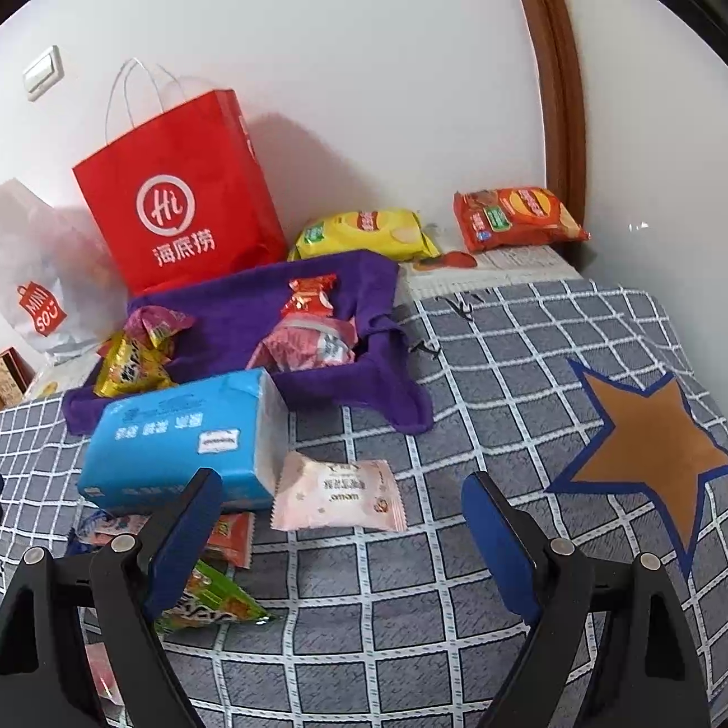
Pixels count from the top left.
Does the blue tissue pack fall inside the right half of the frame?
no
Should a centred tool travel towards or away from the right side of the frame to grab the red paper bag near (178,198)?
away from
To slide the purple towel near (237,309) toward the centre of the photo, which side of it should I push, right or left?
left
